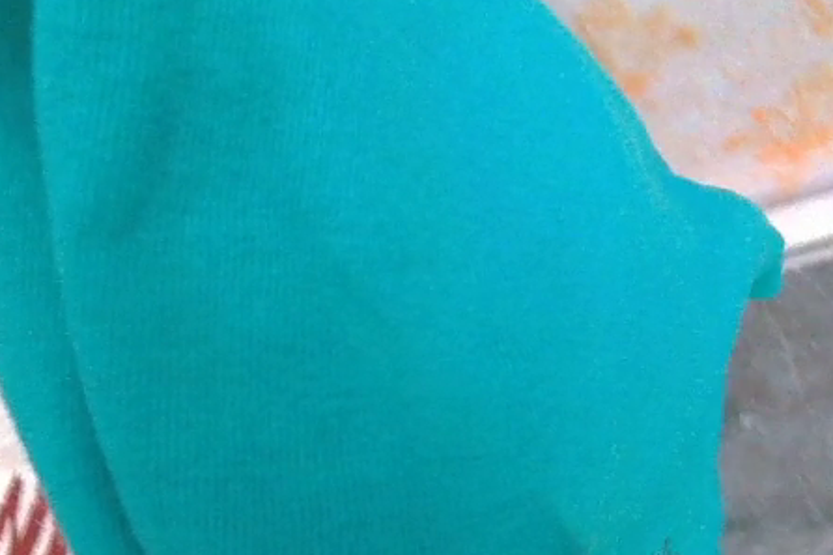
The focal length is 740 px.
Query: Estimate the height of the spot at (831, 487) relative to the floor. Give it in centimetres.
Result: Roughly 0.0 cm.
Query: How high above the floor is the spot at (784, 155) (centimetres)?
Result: Roughly 1.7 cm.
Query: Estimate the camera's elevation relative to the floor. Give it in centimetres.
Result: Roughly 29.0 cm.
